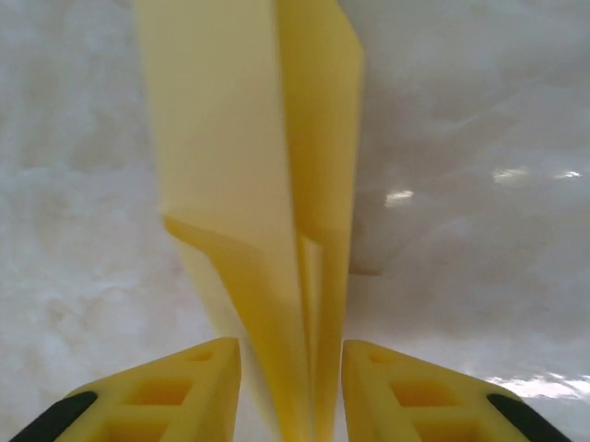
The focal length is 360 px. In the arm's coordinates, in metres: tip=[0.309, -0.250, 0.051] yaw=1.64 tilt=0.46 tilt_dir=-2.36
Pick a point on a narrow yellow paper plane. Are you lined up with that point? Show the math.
Narrow yellow paper plane: at (268, 166)
Spot straight below the gripper: (311, 328)
Offset right in the picture: about -0.021 m
Offset up in the picture: about 0.050 m
Picture right, in the arm's axes = (cos(yaw), sin(yaw)) = (cos(1.64), sin(1.64)) = (-0.069, 0.998)
Picture up, in the arm's axes = (-sin(yaw), cos(yaw)) = (-0.998, -0.069)
Move = offset right * picture right + offset up * picture up = -0.021 * (-0.069, 0.998) + 0.050 * (-0.998, -0.069) = (-0.048, -0.024) m
Target = tip + move = (0.309, -0.250) + (-0.048, -0.024) = (0.261, -0.274) m
Length of the move = sqrt((-0.048)^2 + (-0.024)^2) = 0.054 m
Lined up (within 0.02 m)? 0.054 >= 0.02, so no
